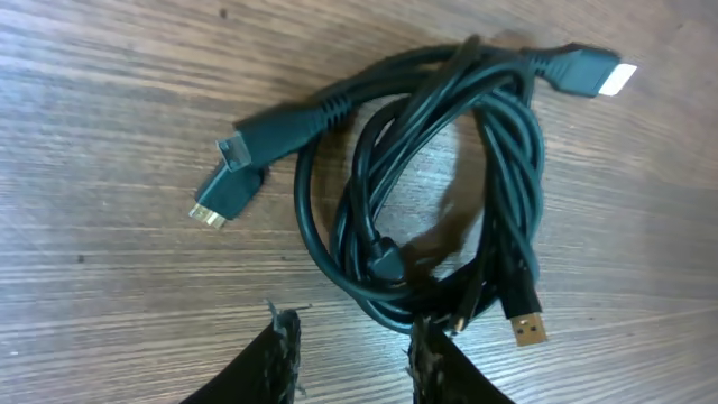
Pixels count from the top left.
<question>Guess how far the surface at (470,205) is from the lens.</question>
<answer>Approximately 187 millimeters.</answer>
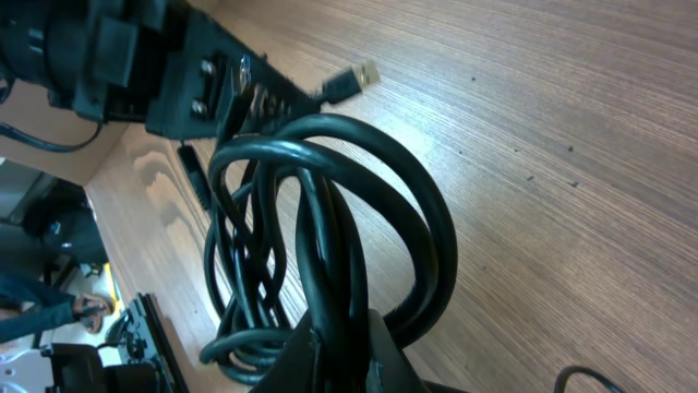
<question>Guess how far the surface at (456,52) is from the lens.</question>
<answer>Approximately 423 millimeters.</answer>
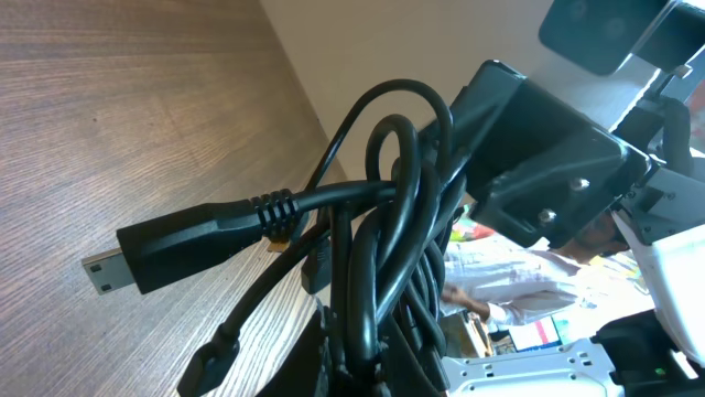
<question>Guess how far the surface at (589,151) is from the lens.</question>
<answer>Approximately 153 millimeters.</answer>
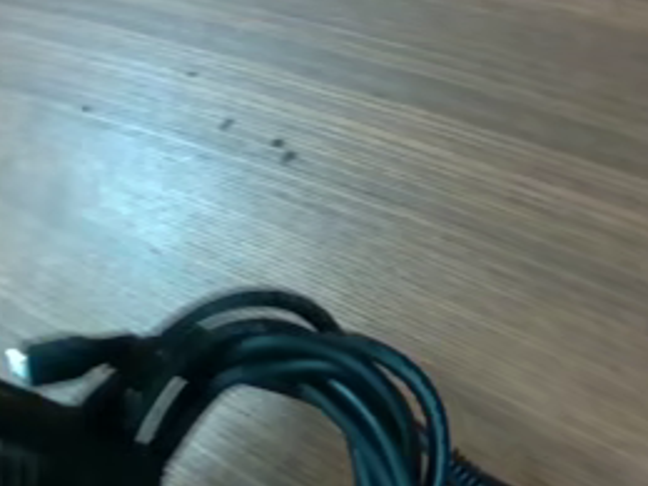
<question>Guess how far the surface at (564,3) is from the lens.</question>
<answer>Approximately 327 millimeters.</answer>
